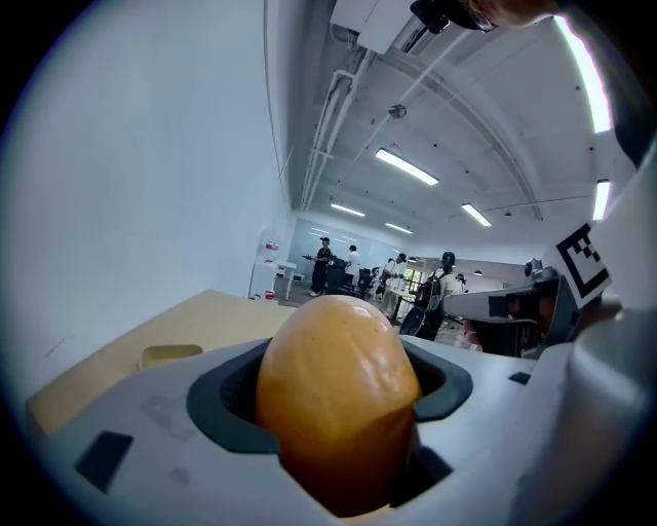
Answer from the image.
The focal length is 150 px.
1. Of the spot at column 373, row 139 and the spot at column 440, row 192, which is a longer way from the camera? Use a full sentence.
Between the spot at column 373, row 139 and the spot at column 440, row 192, the one lying at greater depth is the spot at column 440, row 192.
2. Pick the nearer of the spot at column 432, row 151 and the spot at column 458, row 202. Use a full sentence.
Of the spot at column 432, row 151 and the spot at column 458, row 202, nearest the camera position is the spot at column 432, row 151.
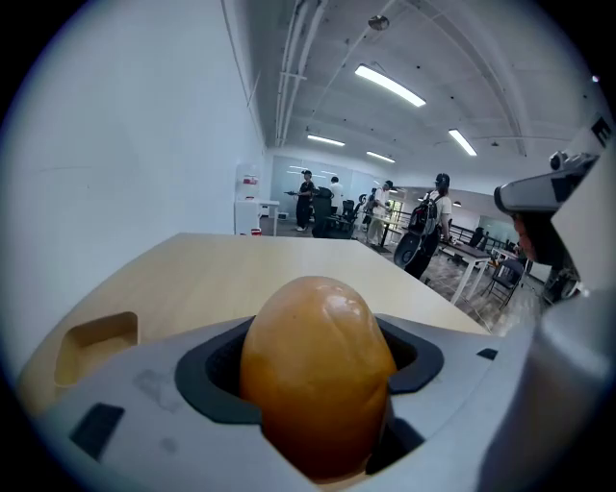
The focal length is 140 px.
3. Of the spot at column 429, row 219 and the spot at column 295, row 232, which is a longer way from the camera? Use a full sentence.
Between the spot at column 429, row 219 and the spot at column 295, row 232, the one lying at greater depth is the spot at column 295, row 232.
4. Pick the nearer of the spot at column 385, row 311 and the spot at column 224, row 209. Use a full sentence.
Of the spot at column 385, row 311 and the spot at column 224, row 209, nearest the camera position is the spot at column 385, row 311.
